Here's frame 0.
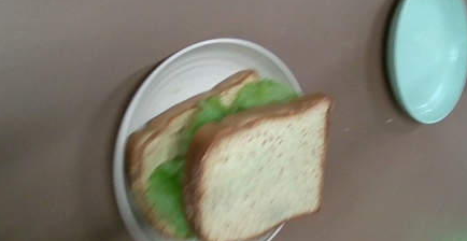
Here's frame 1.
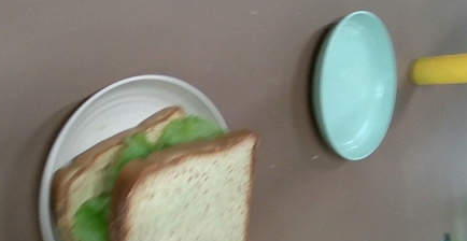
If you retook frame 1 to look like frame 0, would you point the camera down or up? down
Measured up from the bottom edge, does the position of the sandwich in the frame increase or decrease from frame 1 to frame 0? increase
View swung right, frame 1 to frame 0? no
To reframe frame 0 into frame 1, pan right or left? right
